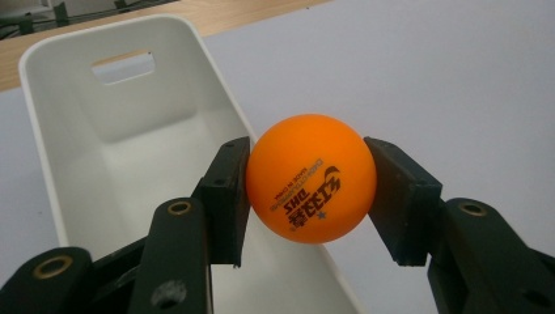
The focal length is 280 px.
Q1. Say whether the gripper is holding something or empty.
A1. The gripper is holding a ball between its jaws.

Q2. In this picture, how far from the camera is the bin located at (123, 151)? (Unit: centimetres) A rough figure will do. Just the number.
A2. 25

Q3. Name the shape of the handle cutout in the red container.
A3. The container is white; its cutout is a rounded rectangle.

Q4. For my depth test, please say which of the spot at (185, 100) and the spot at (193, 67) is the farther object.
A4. spot at (185, 100)

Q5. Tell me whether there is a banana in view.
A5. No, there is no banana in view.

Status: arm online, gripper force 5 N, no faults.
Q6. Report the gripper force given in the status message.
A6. The gripper force is 5 N.

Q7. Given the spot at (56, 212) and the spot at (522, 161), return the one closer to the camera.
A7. spot at (56, 212)

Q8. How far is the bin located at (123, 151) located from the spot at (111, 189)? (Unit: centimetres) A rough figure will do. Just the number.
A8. 4

